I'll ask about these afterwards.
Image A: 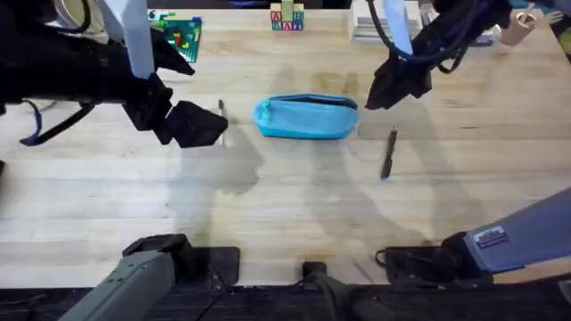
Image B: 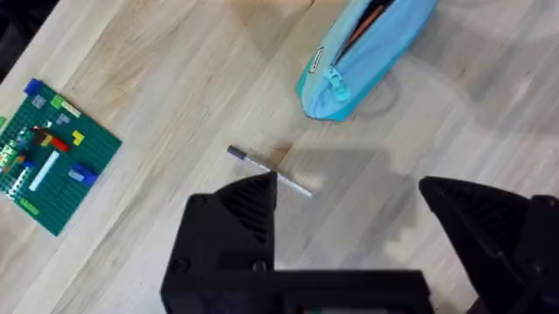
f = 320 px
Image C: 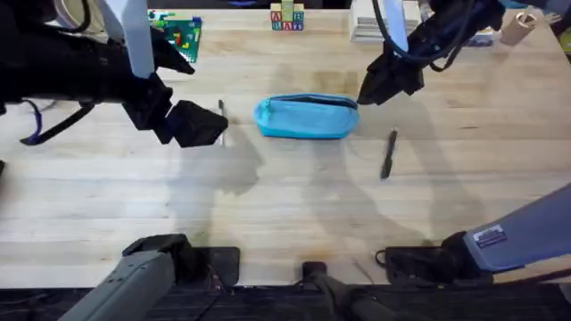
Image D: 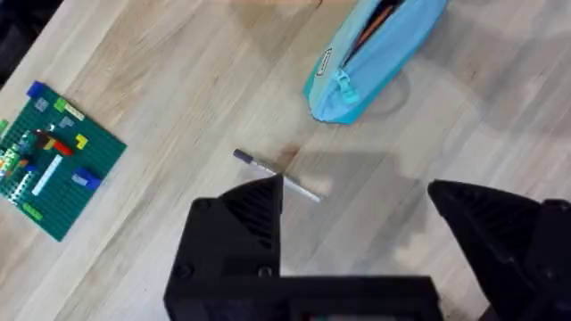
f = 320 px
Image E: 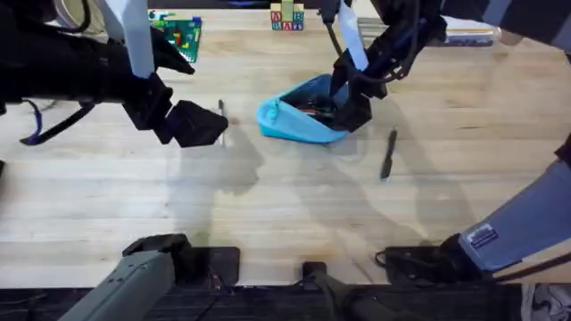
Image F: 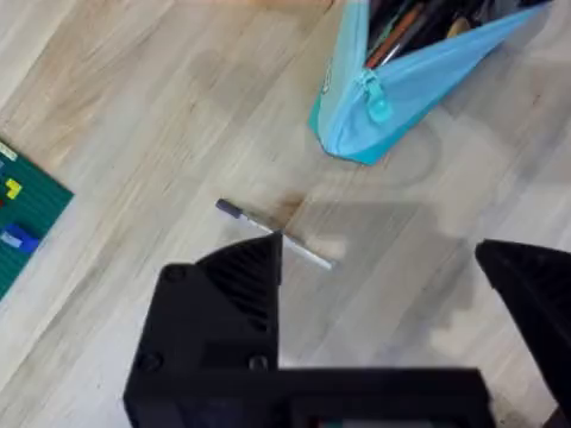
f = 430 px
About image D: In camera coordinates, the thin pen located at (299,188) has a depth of 41.1 centimetres.
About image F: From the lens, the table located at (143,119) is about 44.1 centimetres away.
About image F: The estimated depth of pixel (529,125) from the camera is 40.4 centimetres.
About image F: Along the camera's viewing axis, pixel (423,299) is 39.9 centimetres out.
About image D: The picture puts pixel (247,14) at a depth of 44.0 centimetres.
